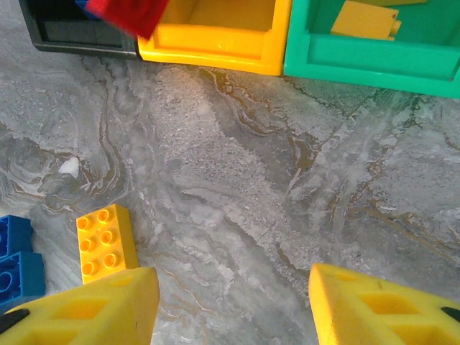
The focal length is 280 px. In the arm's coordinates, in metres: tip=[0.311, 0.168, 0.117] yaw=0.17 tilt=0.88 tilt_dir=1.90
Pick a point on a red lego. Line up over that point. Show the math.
Red lego: pixel (138, 17)
Going straight down, the gripper lands at: (262, 288)
Gap right in the picture ≈ -0.050 m
Gap up in the picture ≈ 0.139 m
Picture right, in the arm's axes = (cos(yaw), sin(yaw)) = (cos(0.17), sin(0.17)) = (0.986, 0.169)
Picture up, in the arm's axes = (-sin(yaw), cos(yaw)) = (-0.169, 0.986)
Move = gap right × picture right + gap up × picture up = -0.050 × (0.986, 0.169) + 0.139 × (-0.169, 0.986) = (-0.073, 0.129) m
Goal = tip + move = (0.311, 0.168) + (-0.073, 0.129) = (0.238, 0.297) m
Length of the move = √((-0.073)² + 0.129²) = 0.148 m
Lined up to begin with (within 0.02 m)? 0.148 ≥ 0.02, so no
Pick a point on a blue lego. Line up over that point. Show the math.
Blue lego: pixel (21, 269)
Going straight down, the gripper lands at: (262, 288)
Gap right in the picture ≈ -0.165 m
Gap up in the picture ≈ 0.015 m
Picture right, in the arm's axes = (cos(yaw), sin(yaw)) = (cos(0.17), sin(0.17)) = (0.986, 0.169)
Picture up, in the arm's axes = (-sin(yaw), cos(yaw)) = (-0.169, 0.986)
Move = gap right × picture right + gap up × picture up = -0.165 × (0.986, 0.169) + 0.015 × (-0.169, 0.986) = (-0.165, -0.013) m
Goal = tip + move = (0.311, 0.168) + (-0.165, -0.013) = (0.146, 0.155) m
Length of the move = √((-0.165)² + (-0.013)²) = 0.166 m
Lined up to begin with (within 0.02 m)? 0.166 ≥ 0.02, so no
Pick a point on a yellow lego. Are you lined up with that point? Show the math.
Yellow lego: pixel (106, 241)
Going straight down, the gripper lands at: (262, 288)
Gap right in the picture ≈ -0.103 m
Gap up in the picture ≈ 0.032 m
Picture right, in the arm's axes = (cos(yaw), sin(yaw)) = (cos(0.17), sin(0.17)) = (0.986, 0.169)
Picture up, in the arm's axes = (-sin(yaw), cos(yaw)) = (-0.169, 0.986)
Move = gap right × picture right + gap up × picture up = -0.103 × (0.986, 0.169) + 0.032 × (-0.169, 0.986) = (-0.107, 0.014) m
Goal = tip + move = (0.311, 0.168) + (-0.107, 0.014) = (0.204, 0.182) m
Length of the move = √((-0.107)² + 0.014²) = 0.108 m
Lined up (within 0.02 m)? 0.108 ≥ 0.02, so no
